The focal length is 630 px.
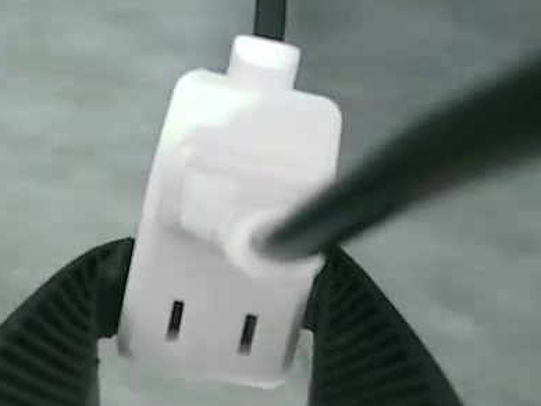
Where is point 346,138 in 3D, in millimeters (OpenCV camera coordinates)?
(21, -17, 170)

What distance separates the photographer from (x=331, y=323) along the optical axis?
0.344 feet

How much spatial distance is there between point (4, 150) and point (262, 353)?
0.100 m

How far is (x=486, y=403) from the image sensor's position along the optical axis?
194 mm

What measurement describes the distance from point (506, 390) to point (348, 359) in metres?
0.114

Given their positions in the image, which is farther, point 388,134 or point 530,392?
point 530,392

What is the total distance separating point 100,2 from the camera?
15.8 centimetres

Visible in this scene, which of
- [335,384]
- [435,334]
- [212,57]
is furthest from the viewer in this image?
[435,334]

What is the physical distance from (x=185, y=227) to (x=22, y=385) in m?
0.035

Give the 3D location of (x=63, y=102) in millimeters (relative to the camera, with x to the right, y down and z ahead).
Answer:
(-56, -27, 166)

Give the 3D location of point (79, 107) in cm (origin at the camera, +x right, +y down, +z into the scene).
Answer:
(-5.2, -2.6, 16.7)

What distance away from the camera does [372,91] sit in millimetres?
167

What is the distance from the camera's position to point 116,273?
114 mm

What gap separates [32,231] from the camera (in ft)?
0.582

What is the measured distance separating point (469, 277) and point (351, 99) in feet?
0.198

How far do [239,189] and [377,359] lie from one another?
3.3 cm

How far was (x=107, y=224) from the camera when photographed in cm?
17.7

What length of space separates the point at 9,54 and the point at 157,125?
0.144 ft

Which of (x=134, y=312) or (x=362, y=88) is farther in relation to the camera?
(x=362, y=88)

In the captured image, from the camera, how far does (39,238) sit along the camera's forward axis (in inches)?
7.01

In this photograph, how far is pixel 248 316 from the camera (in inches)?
4.50

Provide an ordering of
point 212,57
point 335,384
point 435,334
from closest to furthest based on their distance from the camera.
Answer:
point 335,384
point 212,57
point 435,334

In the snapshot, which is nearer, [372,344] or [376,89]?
[372,344]
